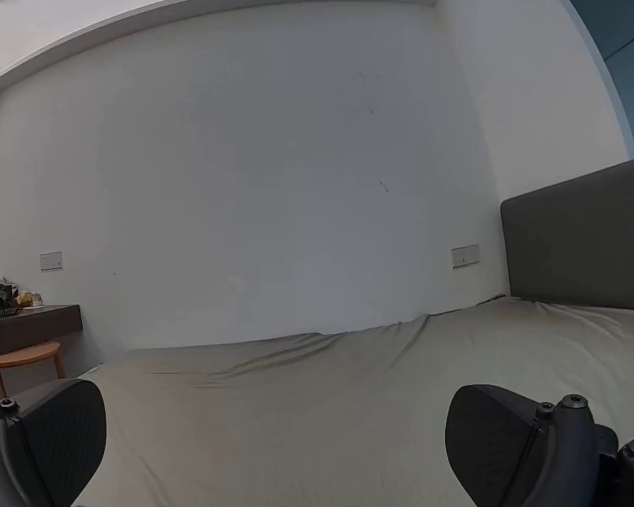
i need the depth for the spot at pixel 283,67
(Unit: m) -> 1.371 meters.
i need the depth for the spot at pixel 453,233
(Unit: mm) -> The camera is 1442 millimeters from the spot at pixel 453,233.
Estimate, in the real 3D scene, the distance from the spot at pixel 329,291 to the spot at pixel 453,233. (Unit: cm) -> Looks like 68.7 centimeters.
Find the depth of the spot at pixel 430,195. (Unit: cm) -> About 143.3 centimeters.
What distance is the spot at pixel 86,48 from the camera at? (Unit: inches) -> Roughly 48.0 inches.
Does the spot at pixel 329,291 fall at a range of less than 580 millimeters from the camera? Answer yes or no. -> no
